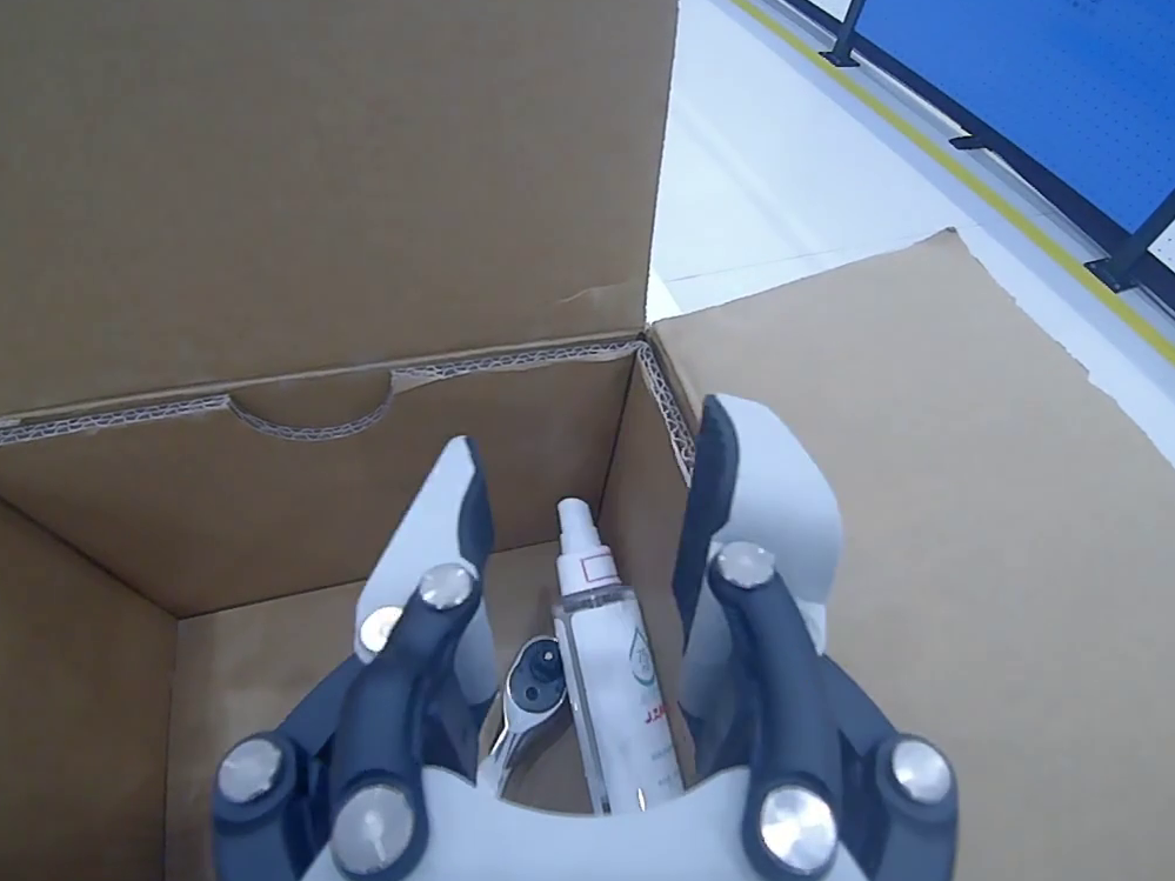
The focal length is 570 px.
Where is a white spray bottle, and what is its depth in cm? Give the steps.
Position in the image: (615, 699)
Edge pixels: (562, 663), (648, 644)
Span in the image = √((648 - 562)² + (663 - 644)²) = 88 px
Actual span ≈ 3.5 cm
Depth = focal length × actual span / span in the image = 570 × 3.5 / 88 = 22.7 cm
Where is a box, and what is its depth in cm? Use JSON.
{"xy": [192, 388], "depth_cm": 17.2}
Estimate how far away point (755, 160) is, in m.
1.802
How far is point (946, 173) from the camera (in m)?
1.844
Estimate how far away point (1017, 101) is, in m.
1.754
